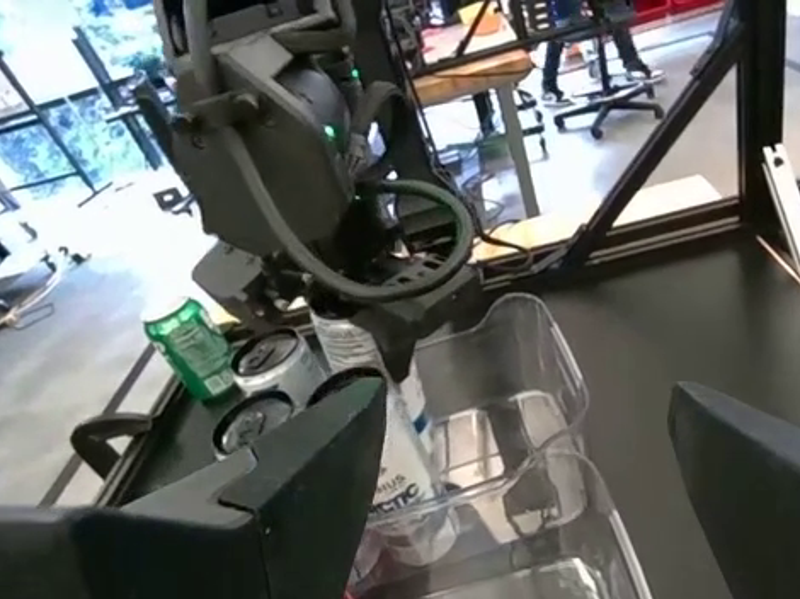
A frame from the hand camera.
Operator: Along whichever side is longest, how long is the green can seen at (182, 332)?
Robot: approx. 124 millimeters
Operator: How far away from the viewer does the green can seen at (182, 332) sit?
Robot: approx. 610 millimeters
Operator: What's the distance from my viewpoint to the silver-white can seen at (274, 363)?
Robot: approx. 404 millimeters
Operator: Tell me if the green can seen at (182, 332) is wider than 50 millimeters. Return a boolean.
Robot: true
